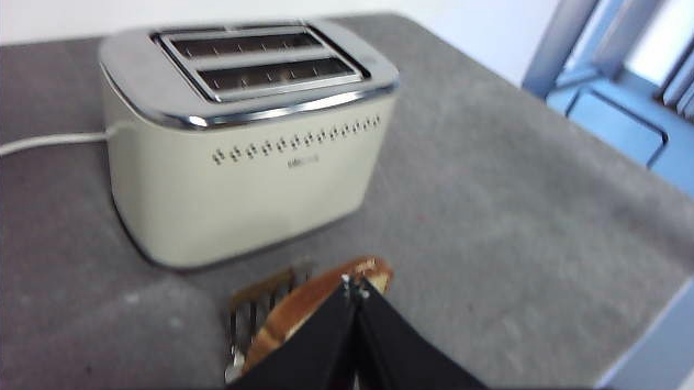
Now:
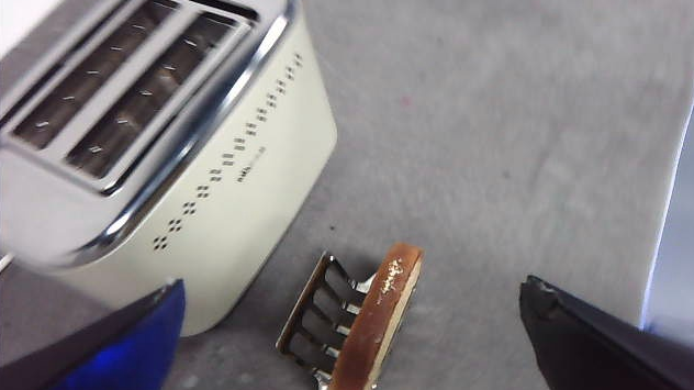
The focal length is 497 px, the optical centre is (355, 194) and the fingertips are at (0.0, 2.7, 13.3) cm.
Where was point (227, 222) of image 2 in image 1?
[260, 189]
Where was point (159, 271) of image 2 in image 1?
[200, 179]
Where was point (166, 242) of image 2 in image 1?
[222, 161]
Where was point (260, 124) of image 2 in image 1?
[328, 140]
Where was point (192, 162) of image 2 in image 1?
[277, 123]
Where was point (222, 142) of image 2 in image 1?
[301, 126]
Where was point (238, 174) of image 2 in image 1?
[292, 159]
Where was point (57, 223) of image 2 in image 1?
[169, 95]
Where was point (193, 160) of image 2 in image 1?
[278, 123]
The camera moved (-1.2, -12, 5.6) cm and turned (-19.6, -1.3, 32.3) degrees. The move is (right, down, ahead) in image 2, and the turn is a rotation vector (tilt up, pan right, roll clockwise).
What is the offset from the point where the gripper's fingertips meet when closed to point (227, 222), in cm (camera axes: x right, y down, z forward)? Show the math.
In image 1: (260, 189)
Lens distortion: small
Corrected for the turn = (260, 189) rotated by (19.6, 1.3, -32.3) degrees = (232, 74)
Disparity in y = 74 − 222 = -148 px
Pixels from centre = 74 − 194 = -120 px
Depth = (focal length × move down − pixels from centre × move ahead) ÷ disparity = (497 × (-12) − (-120) × 5.6) ÷ (-148) = (-5964 − (-672)) ÷ (-148) = -5292 ÷ (-148) = 35.8 cm
Right of the camera = (x − centre x) × depth ÷ focal length = (227 − 355) × 35.8 ÷ 497 = -9.2 cm
Down from the camera = (y − centre y) × depth ÷ focal length = (222 − 194) × 35.8 ÷ 497 = 2.0 cm
From the fingertips = (right, down, depth) − fingertips = (-9.2, 2.0, 35.8) − (0.0, 2.7, 13.3) = (-9.2, -0.7, 22.5) cm
If I closed now, would that point be between the fingertips? no
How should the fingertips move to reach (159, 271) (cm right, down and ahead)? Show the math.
In image 1: (200, 179)
Lens distortion: small
Corrected for the turn = (200, 179) rotated by (19.6, 1.3, -32.3) degrees = (175, 99)
Disparity in y = 99 − 271 = -172 px
Pixels from centre = 99 − 194 = -95 px
Depth = (focal length × move down − pixels from centre × move ahead) ÷ disparity = (497 × (-12) − (-95) × 5.6) ÷ (-172) = (-5964 − (-532)) ÷ (-172) = -5432 ÷ (-172) = 31.6 cm
Right of the camera ≈ -12.3 cm
Down from the camera ≈ 4.9 cm
From the fingertips = (right, down, depth) − fingertips = (-12.3, 4.9, 31.6) − (0.0, 2.7, 13.3) = (-12.3, 2.2, 18.3) cm
If I closed now, would that point be between the fingertips? no
